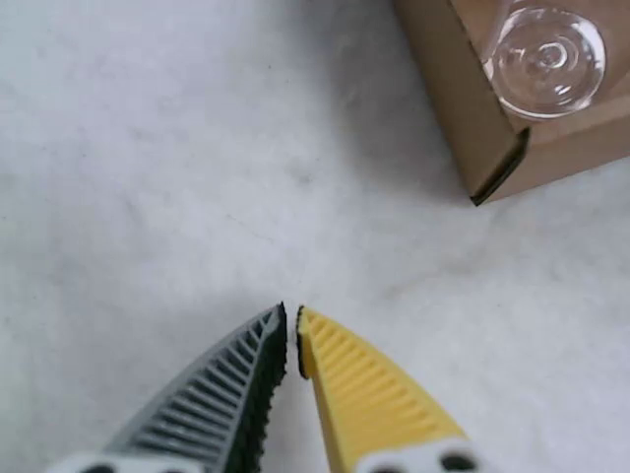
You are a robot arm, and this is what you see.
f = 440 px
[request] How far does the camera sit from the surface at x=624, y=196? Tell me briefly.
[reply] Relative to the camera, the surface at x=624, y=196 sits at a depth of 6.4 inches.
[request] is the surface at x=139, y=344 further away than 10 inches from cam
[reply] No
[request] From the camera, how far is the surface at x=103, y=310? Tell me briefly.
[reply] The surface at x=103, y=310 appears at a camera distance of 6.8 inches.
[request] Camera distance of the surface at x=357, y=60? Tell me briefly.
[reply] The camera sees the surface at x=357, y=60 at a depth of 7.2 inches.
